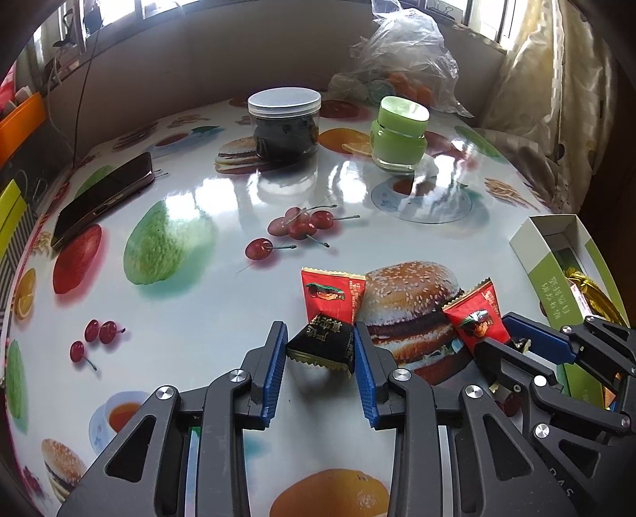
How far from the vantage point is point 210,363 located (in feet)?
0.40

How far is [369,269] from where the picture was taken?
0.16 meters

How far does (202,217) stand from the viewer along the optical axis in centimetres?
17.8

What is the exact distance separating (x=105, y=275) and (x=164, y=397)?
15.3 cm

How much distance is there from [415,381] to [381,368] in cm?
1.4

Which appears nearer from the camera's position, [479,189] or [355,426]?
[355,426]

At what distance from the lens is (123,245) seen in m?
0.16

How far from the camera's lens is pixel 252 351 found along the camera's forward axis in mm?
94

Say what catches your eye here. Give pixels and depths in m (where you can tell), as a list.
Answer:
- dark-filled clear jar [284, 123]
- red packet [332, 296]: 0.123 m
- phone [103, 197]
- printed table [207, 302]: 0.140 m
- black snack packet [323, 347]: 0.107 m
- green jar [400, 137]: 0.188 m

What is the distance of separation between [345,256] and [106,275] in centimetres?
19.3

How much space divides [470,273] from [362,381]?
12.8 centimetres

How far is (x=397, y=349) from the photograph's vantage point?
0.13 meters

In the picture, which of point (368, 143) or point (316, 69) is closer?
point (368, 143)

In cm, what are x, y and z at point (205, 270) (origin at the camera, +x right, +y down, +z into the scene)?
(-7.4, 0.2, 15.2)

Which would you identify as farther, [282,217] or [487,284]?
[282,217]

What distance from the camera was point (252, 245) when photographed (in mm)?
164

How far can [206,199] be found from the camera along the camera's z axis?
0.622 ft

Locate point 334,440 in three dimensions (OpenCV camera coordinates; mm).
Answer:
(9, 88, 101)
